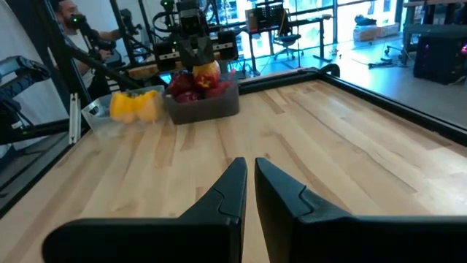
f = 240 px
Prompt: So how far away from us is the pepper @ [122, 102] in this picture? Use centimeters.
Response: about 63.0 centimeters

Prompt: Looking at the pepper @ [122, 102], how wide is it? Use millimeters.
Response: about 67 millimeters

